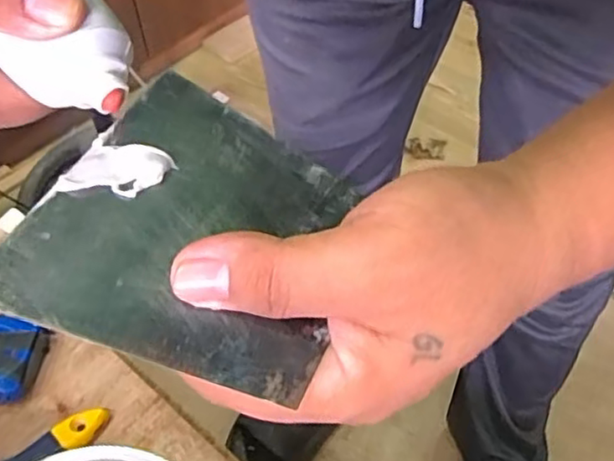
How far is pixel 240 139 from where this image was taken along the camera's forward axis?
0.231 m

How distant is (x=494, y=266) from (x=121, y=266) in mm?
109

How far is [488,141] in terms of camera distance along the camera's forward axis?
0.556 metres

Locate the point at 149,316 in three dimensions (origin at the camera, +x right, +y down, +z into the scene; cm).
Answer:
(-4.6, 2.5, 18.8)

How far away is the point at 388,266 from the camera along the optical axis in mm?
167

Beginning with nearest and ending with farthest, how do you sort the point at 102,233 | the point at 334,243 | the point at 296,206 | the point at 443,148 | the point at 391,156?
the point at 334,243, the point at 102,233, the point at 296,206, the point at 391,156, the point at 443,148

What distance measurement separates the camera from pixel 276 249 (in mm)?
180

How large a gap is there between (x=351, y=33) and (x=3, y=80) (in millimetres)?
346

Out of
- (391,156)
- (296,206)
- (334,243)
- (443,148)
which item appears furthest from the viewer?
(443,148)

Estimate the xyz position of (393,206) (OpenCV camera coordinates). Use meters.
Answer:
(0.024, -0.007, 0.178)

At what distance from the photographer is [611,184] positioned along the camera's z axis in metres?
0.196

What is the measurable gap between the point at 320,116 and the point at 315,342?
0.384 metres

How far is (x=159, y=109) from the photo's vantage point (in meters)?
0.234

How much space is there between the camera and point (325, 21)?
1.643 ft

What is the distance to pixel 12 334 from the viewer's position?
599 mm

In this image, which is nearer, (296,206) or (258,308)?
(258,308)

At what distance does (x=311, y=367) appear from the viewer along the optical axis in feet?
0.618

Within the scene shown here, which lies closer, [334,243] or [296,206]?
[334,243]

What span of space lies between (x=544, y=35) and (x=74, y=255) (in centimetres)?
36.0

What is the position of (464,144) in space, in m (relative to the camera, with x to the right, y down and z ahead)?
(0.311, -0.170, 1.288)

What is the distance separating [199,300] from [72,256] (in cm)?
4.1

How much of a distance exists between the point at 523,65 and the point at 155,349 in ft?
1.229

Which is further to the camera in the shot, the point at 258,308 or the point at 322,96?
the point at 322,96
